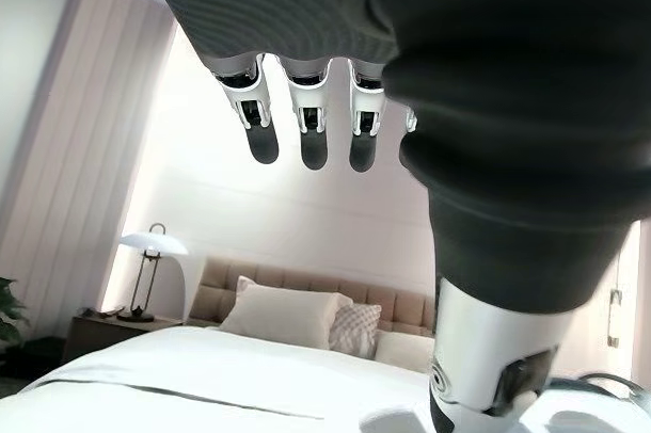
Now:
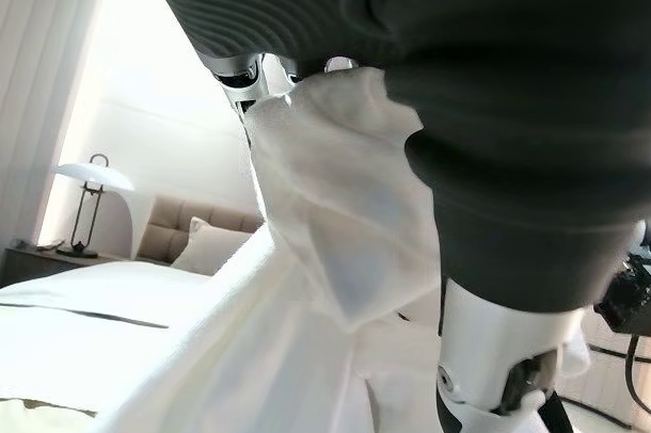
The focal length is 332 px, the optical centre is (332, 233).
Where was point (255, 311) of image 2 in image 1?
out of view
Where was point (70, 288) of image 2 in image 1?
[129, 361]
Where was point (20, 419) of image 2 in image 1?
out of view
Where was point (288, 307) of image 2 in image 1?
out of view
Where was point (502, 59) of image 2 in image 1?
on the gripper
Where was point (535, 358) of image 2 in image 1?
on the gripper
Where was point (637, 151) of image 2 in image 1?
on the gripper
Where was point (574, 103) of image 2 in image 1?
on the gripper
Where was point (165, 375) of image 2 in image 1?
out of view
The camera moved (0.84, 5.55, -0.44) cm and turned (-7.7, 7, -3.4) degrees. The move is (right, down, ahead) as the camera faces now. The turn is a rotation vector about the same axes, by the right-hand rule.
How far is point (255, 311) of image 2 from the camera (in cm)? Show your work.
Match in image 1: out of view, so can't triangulate
Depth ≈ 12.7 cm
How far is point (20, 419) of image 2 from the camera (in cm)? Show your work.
Match in image 1: out of view, so can't triangulate
Depth ≈ 49.2 cm
